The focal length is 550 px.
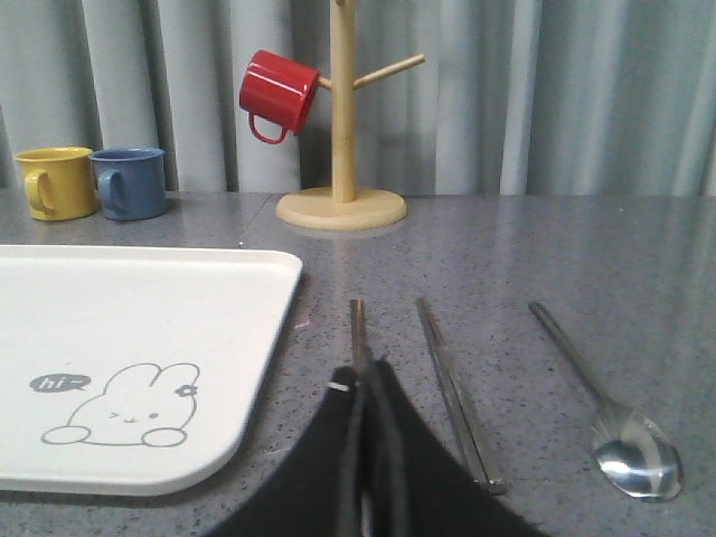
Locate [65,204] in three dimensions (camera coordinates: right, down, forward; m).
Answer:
(-0.312, -0.055, 0.599)

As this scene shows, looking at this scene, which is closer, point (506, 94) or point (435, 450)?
point (435, 450)

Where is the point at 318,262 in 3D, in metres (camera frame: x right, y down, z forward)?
(-0.032, 0.006, 0.485)

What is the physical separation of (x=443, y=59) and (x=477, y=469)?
539 mm

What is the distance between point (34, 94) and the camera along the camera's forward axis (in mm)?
700

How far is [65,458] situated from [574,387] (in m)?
0.257

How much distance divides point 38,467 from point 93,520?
0.046m

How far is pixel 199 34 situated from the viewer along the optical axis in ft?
2.252

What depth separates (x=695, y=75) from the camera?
666 millimetres

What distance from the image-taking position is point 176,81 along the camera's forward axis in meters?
0.696

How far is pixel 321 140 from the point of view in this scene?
73.2cm

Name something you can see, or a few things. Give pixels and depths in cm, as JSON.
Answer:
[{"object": "tray", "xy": [135, 324], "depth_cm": 36.8}, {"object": "spoon", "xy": [610, 415], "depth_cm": 27.9}, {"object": "fork", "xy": [356, 327], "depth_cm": 36.6}]

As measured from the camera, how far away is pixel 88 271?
0.456 meters

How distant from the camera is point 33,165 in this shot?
577 mm

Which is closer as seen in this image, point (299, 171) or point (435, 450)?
point (435, 450)

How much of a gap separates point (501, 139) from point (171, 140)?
1.424 ft

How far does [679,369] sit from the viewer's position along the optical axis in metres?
0.322

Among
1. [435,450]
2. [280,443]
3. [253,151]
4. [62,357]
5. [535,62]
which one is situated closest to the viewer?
[435,450]
